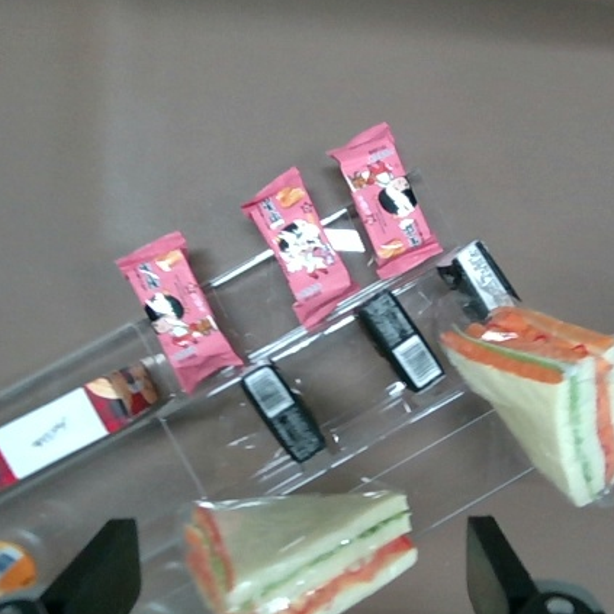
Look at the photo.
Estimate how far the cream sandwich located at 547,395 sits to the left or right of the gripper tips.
114 mm to the right
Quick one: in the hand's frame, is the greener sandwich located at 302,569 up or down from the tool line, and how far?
93 mm down
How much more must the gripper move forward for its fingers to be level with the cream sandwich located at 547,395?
About 133 mm
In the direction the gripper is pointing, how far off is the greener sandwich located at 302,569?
About 133 mm
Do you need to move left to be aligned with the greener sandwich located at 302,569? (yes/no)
Yes
